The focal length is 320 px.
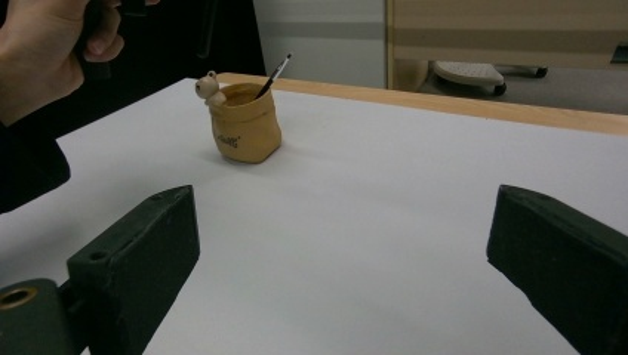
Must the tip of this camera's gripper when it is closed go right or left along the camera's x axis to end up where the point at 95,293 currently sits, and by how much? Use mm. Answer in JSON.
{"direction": "left", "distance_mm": 49}

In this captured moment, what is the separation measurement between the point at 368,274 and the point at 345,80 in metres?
1.522

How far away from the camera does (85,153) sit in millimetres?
480

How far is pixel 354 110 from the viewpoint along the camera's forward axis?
473 millimetres

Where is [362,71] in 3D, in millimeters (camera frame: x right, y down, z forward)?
(239, -517, 1585)

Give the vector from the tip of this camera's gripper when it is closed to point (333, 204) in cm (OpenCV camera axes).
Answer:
(1.1, 2.1, 20.2)

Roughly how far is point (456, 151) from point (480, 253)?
0.477 feet

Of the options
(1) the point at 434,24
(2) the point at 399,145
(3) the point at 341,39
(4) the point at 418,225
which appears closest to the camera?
(4) the point at 418,225

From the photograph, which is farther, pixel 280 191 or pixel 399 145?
pixel 399 145

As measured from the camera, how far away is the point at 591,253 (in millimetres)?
64

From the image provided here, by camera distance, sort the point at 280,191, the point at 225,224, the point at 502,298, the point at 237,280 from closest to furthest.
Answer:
the point at 502,298 → the point at 237,280 → the point at 225,224 → the point at 280,191

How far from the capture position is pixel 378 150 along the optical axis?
1.252 ft

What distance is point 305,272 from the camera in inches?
10.03

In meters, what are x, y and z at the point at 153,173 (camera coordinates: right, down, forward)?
(-0.203, -0.003, 0.407)

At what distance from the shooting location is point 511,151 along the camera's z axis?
0.345 m

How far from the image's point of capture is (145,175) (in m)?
0.407

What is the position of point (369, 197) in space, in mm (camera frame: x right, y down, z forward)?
(55, 21, 317)

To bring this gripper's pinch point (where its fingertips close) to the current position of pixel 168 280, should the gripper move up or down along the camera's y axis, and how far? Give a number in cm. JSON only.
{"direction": "down", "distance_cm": 1.8}

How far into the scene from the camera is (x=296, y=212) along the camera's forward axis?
313 millimetres

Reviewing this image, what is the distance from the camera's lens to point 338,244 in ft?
0.898

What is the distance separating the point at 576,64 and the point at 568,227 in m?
1.481

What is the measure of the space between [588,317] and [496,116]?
0.442 meters

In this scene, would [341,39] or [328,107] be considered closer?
[328,107]

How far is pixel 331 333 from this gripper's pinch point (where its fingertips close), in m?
0.140

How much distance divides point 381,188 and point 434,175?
58 mm

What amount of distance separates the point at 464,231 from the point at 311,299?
0.137 meters

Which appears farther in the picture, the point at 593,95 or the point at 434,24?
the point at 593,95
